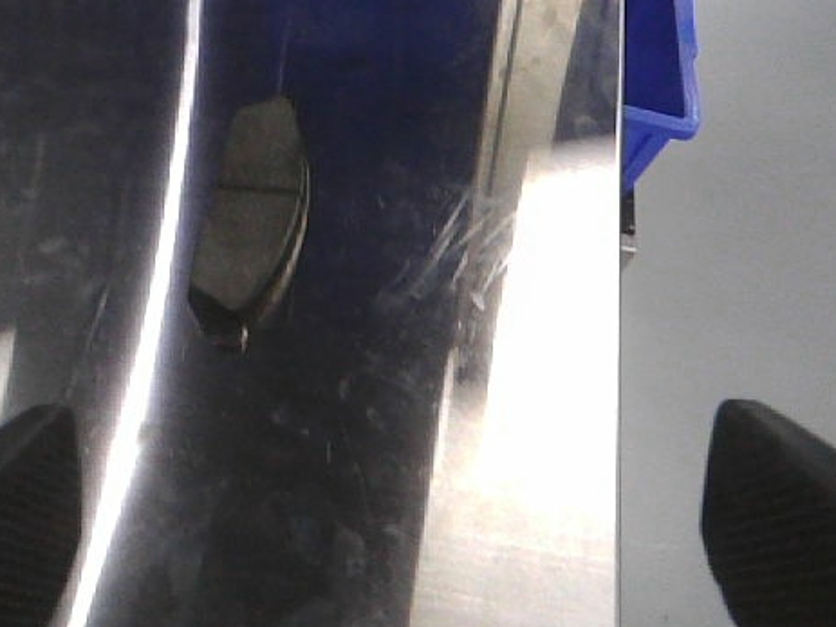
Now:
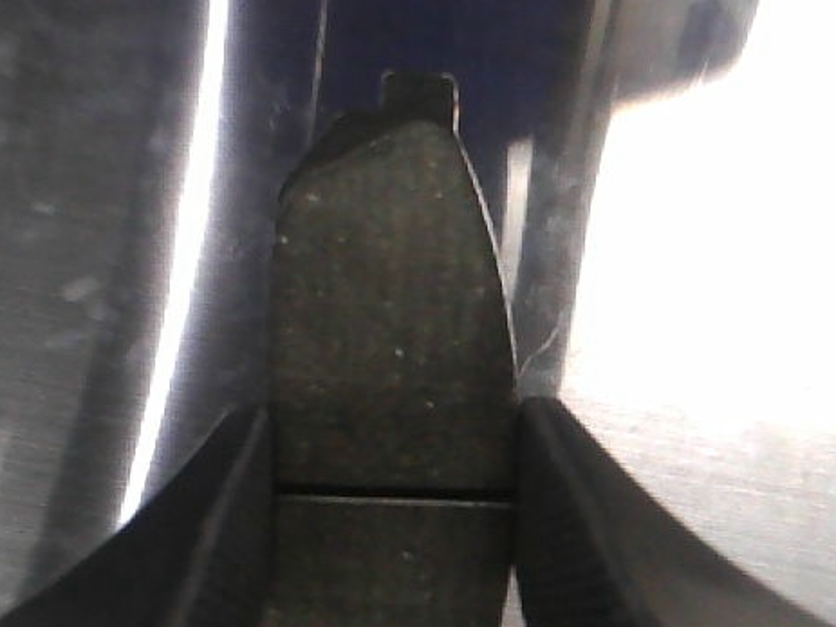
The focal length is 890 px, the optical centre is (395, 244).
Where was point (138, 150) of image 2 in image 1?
[104, 159]
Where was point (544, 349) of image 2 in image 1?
[397, 288]
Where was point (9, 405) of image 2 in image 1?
out of view
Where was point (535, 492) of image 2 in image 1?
on the gripper
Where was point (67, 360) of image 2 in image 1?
[39, 292]
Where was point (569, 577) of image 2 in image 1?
on the gripper
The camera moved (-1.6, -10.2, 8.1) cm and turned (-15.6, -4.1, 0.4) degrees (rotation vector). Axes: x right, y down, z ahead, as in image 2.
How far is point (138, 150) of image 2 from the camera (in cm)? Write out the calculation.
Same point in image 1: (104, 159)
Lens distortion: small
Without the rotation = (104, 159) rotated by (15.6, 4.1, -0.4) degrees = (155, -92)
Parallax in y = -92 - 150 = -242 px
Pixels from centre = -92 - 244 = -336 px
Depth = (focal length * move down - pixels from centre * move ahead) / parallax = (890 * (-10.2) - (-336) * 8.1) / (-242) = (-9078 - (-2721.6)) / (-242) = -6356.4 / (-242) = 26.3 cm
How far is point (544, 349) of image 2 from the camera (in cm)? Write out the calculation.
Same point in image 1: (397, 288)
Lens distortion: small
Without the rotation = (397, 288) rotated by (15.6, 4.1, -0.4) degrees = (461, 42)
Parallax in y = 42 - 349 = -307 px
Pixels from centre = 42 - 244 = -202 px
Depth = (focal length * move down - pixels from centre * move ahead) / parallax = (890 * (-10.2) - (-202) * 8.1) / (-307) = (-9078 - (-1636.2)) / (-307) = -7441.8 / (-307) = 24.2 cm
